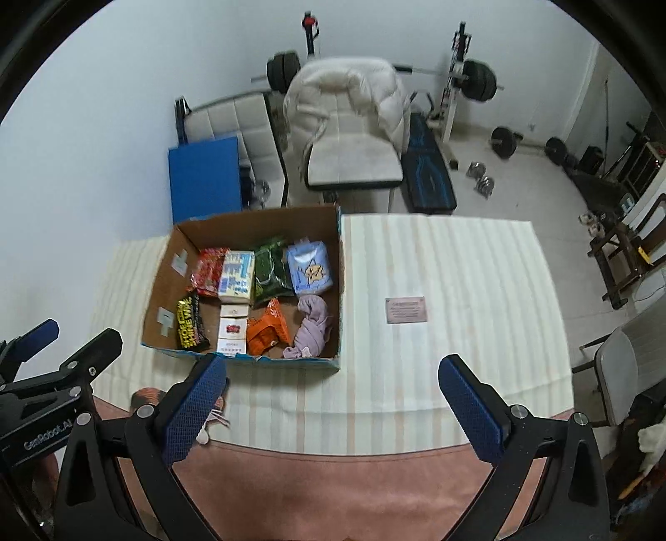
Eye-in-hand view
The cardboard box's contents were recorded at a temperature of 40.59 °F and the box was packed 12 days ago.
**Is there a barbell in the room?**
Yes, there is.

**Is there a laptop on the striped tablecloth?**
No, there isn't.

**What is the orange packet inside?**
An open cardboard box.

**closer one? the point at (x=445, y=167) / the striped desk near (x=450, y=266)**
the striped desk near (x=450, y=266)

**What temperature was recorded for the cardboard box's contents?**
The recorded temperature was 40.59 °F.

